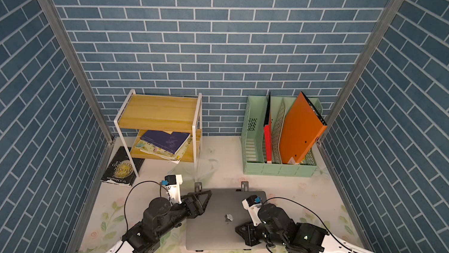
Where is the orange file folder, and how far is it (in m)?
(309, 127), 0.878 m
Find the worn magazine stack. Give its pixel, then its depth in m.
(141, 145), 0.965 m
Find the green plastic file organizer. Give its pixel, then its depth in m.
(281, 136), 1.049 m
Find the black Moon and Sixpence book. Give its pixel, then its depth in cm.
(120, 169), 107.3 cm
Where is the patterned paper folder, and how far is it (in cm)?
(281, 112), 106.6 cm
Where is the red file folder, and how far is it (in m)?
(267, 124), 0.864 m
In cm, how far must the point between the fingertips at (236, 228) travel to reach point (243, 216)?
9.3
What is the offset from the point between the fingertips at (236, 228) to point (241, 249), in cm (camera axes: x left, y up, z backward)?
-3.1, -10.5, -7.5
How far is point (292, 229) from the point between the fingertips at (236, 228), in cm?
22.5
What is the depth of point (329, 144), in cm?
120.6
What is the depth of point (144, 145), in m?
0.96
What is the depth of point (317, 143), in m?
1.25
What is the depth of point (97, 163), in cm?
115.1
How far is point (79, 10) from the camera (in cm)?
79.1
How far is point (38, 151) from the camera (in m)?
0.73
